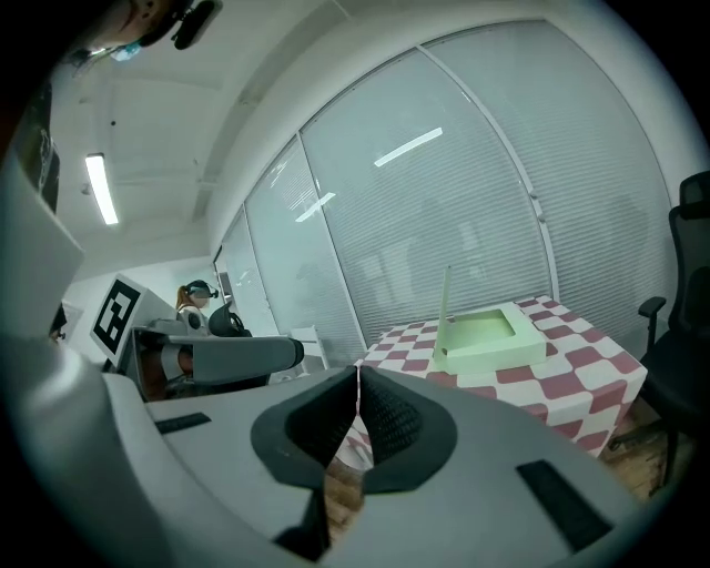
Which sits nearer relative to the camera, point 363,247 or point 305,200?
point 363,247

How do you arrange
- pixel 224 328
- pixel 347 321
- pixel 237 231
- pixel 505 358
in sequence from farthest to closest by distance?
pixel 237 231
pixel 347 321
pixel 224 328
pixel 505 358

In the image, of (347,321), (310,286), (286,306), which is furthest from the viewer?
(286,306)

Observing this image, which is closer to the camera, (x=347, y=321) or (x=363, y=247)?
(x=363, y=247)

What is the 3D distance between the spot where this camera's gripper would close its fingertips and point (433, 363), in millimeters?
471

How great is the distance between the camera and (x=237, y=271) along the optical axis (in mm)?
1952

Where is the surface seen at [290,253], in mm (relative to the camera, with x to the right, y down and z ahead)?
(-541, -240, 1316)

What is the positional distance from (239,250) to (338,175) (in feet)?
5.379

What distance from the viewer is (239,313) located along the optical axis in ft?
7.192

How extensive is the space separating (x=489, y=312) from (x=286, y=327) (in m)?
1.592

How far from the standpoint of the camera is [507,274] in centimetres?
61.7

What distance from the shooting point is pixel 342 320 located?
45.48 inches

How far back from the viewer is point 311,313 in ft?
4.299

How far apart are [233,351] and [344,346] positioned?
117.9cm

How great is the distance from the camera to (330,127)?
3.030ft

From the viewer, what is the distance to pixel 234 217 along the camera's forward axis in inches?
69.51

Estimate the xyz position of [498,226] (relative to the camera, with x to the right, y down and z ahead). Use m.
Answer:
(0.647, -0.253, 0.603)

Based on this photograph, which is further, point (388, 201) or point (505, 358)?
point (388, 201)

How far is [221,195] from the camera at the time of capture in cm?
193.4

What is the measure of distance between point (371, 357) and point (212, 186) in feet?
11.212

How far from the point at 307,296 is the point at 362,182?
0.908m

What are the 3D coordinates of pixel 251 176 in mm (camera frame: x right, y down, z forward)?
(-1123, -1136, 1451)

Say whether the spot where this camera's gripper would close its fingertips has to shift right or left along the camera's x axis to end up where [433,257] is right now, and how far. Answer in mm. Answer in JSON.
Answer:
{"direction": "right", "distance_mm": 394}

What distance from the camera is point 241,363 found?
9.7 cm

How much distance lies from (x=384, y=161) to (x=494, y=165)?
1.845 ft

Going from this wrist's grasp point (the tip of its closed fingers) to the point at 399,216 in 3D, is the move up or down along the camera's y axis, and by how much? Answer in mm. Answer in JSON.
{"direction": "up", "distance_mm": 400}

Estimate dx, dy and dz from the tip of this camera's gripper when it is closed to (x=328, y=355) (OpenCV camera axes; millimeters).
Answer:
(-214, 548, 1196)
